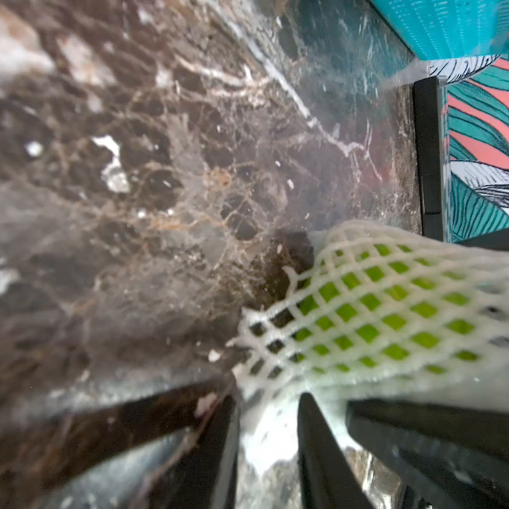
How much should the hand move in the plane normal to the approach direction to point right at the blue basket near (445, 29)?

0.166 m right / 0.138 m up

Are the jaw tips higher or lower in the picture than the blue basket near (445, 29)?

lower

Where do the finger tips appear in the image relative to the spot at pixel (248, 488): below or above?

above

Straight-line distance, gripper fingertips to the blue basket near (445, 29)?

around 0.337 m

